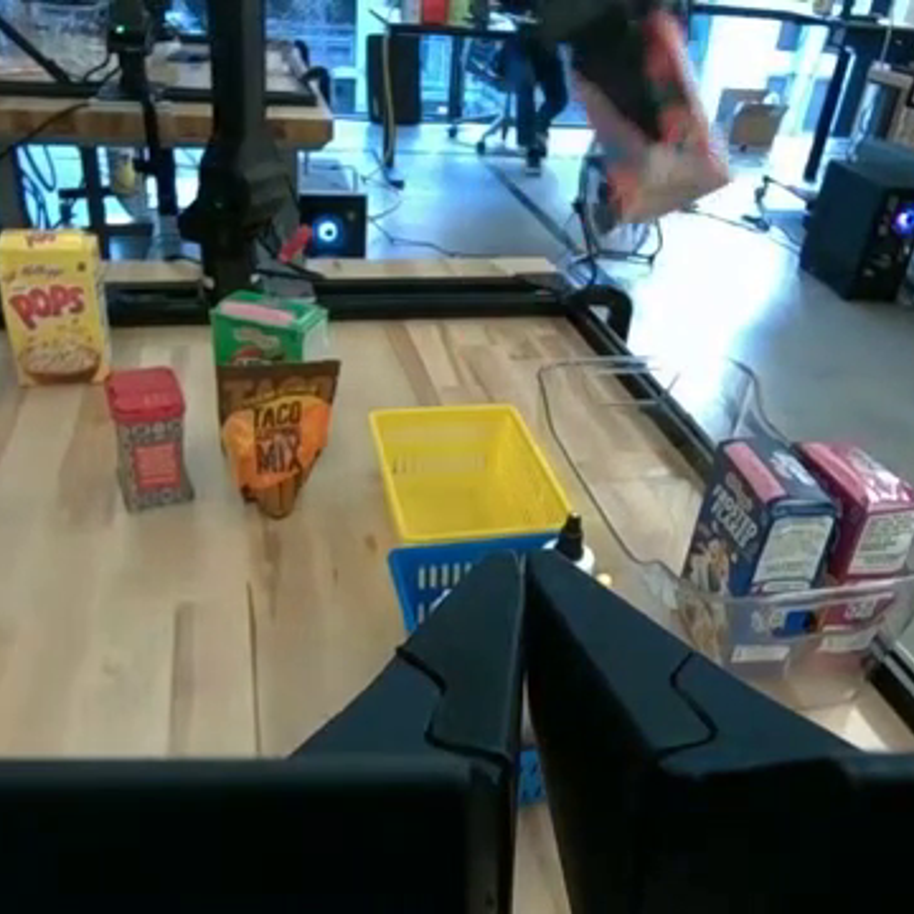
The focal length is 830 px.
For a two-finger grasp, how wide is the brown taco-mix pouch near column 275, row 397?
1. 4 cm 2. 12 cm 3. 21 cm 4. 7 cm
4
